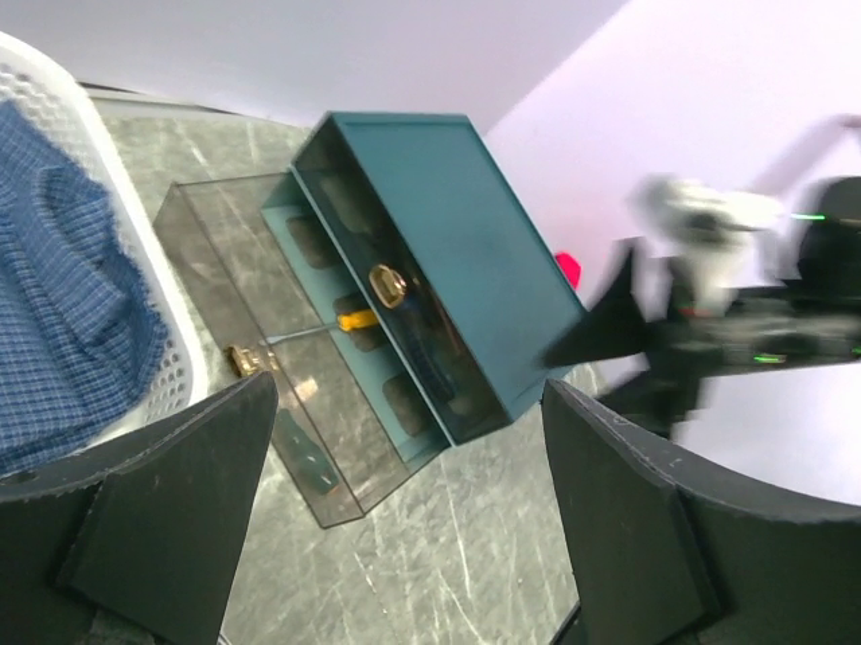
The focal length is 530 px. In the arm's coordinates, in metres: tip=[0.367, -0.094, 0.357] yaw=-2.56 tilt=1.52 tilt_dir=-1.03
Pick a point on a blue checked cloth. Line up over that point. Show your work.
Blue checked cloth: pixel (82, 335)
Spot straight below the gripper: (129, 572)
Error right in the image ≈ -0.088 m
Error up in the image ≈ 0.134 m
Image right, in the arm's axes = (cos(yaw), sin(yaw)) = (cos(-2.56), sin(-2.56)) = (-0.836, -0.549)
Image up, in the arm's axes = (-sin(yaw), cos(yaw)) = (0.549, -0.836)
Move = error right × image right + error up × image up = -0.088 × (-0.836, -0.549) + 0.134 × (0.549, -0.836) = (0.147, -0.064) m
New position = tip + move = (0.367, -0.094) + (0.147, -0.064) = (0.514, -0.158) m
Distance to move = √(0.147² + (-0.064)²) = 0.160 m
Lined up already (within 0.02 m)? 0.160 ≥ 0.02, so no
